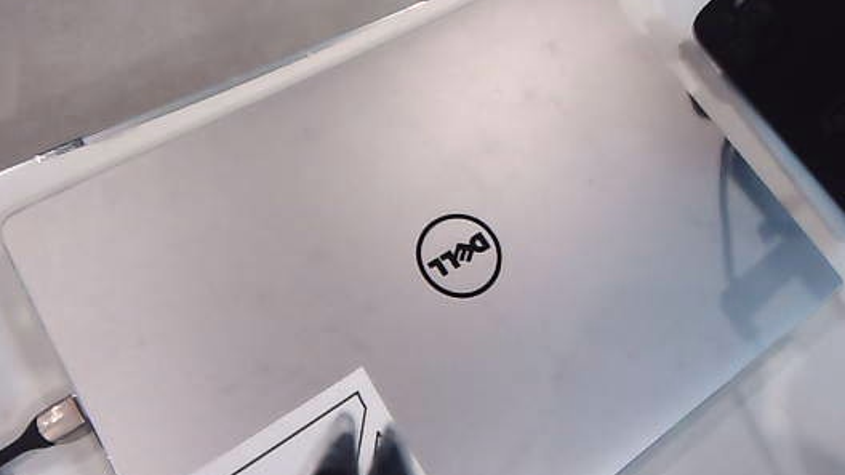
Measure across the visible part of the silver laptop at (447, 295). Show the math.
Real span ≈ 32.2 cm
Endpoints: (110, 454), (739, 159)
Apparent span = sqrt((739 - 110)^2 + (454 - 159)^2) = 695 px
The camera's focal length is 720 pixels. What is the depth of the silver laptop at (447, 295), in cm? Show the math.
Depth = focal length * real span / apparent span = 720 * 32.2 / 695 = 33.4 cm
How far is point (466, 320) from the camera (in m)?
0.322
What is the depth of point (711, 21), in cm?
43.3
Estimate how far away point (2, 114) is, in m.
1.052
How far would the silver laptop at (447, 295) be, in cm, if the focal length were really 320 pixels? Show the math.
Depth = focal length * real span / apparent span = 320 * 32.2 / 695 = 14.8 cm
